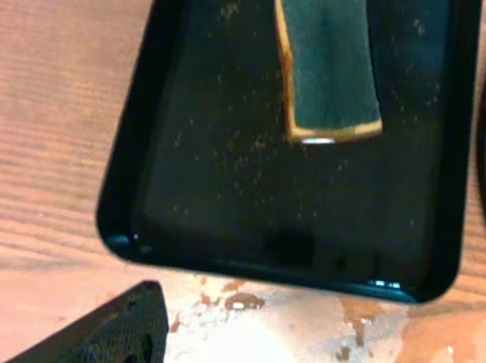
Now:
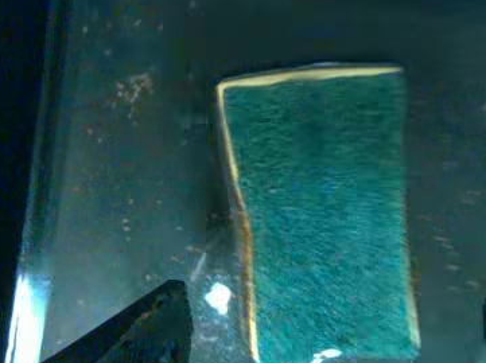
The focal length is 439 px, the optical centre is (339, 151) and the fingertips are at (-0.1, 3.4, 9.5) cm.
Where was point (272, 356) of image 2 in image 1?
[303, 120]
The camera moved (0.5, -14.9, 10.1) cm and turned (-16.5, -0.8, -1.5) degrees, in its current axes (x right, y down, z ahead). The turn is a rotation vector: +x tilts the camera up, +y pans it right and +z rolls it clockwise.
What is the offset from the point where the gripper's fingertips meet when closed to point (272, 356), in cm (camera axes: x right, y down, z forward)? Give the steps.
In image 1: (303, 120)
Lens distortion: small
Without the rotation = (303, 120) rotated by (16.5, 0.8, 1.5) degrees = (310, -14)
Shift in y = -14 - 356 = -370 px
Pixels from centre = -14 - 151 = -165 px
Depth = (focal length · move down - pixels from centre · move ahead) / shift = (439 · (-14.9) - (-165) · 10.1) / (-370) = (-6541.1 - (-1666.5)) / (-370) = -4874.6 / (-370) = 13.2 cm
Right of the camera = (x - centre x) · depth / focal length = (272 - 339) · 13.2 / 439 = -2.0 cm
Down from the camera = (y - centre y) · depth / focal length = (356 - 151) · 13.2 / 439 = 6.2 cm
From the fingertips = (right, down, depth) - fingertips = (-2.0, 6.2, 13.2) - (-0.1, 3.4, 9.5) = (-1.9, 2.8, 3.7) cm
Between the fingers? no
